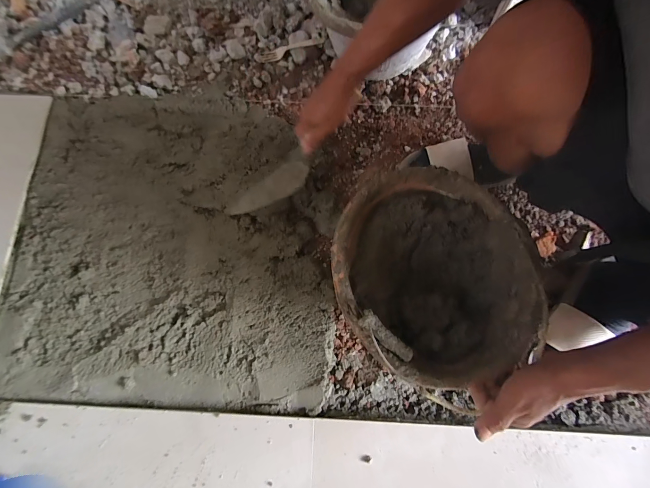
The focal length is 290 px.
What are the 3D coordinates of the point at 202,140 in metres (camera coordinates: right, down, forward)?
(-0.254, -0.214, 0.609)

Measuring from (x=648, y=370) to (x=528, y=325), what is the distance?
101 mm

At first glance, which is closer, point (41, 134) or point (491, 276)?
point (491, 276)

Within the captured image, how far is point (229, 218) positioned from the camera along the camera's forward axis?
57.8 centimetres

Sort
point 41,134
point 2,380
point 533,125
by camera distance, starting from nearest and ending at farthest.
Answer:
point 533,125 → point 2,380 → point 41,134

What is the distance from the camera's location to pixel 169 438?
0.488 m

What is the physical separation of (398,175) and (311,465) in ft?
1.562

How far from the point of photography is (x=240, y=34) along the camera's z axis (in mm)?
689

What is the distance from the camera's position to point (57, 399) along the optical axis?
1.665 ft

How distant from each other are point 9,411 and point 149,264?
12.68 inches

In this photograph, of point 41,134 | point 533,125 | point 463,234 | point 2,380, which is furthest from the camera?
point 41,134

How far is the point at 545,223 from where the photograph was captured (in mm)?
591

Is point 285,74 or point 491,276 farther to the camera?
point 285,74

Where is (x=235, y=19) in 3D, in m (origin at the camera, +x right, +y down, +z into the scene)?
(-0.209, -0.526, 0.690)

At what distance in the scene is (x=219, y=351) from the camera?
525 mm

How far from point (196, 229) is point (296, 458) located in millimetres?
441

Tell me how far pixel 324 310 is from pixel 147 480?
390mm

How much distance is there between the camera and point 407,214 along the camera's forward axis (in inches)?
17.38

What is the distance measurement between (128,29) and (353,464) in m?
1.005

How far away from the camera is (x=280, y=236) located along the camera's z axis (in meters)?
0.564

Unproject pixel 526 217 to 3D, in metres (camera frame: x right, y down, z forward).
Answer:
(0.410, -0.054, 0.598)

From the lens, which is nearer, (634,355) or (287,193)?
(634,355)

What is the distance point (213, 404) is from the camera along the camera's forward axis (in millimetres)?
518
